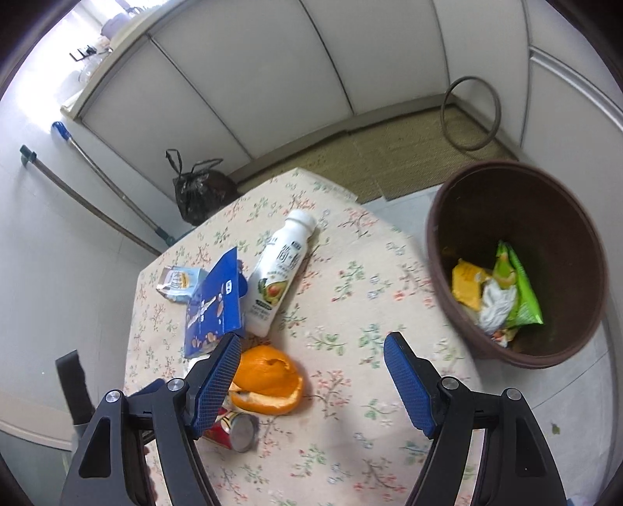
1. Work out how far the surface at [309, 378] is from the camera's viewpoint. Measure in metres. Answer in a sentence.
From where the picture was taken, the surface at [309, 378] is about 0.247 m away.
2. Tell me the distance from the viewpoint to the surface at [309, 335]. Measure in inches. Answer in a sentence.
The surface at [309, 335] sits 10.6 in from the camera.
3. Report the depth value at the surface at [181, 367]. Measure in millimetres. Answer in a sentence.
Seen from the camera, the surface at [181, 367] lies at a depth of 325 mm.
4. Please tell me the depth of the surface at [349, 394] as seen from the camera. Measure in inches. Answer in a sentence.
The surface at [349, 394] appears at a camera distance of 8.8 in.
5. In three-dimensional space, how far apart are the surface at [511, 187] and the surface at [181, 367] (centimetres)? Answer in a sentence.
The 3D distance between the surface at [511, 187] and the surface at [181, 367] comes to 57.3 cm.
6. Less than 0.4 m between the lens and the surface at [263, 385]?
yes
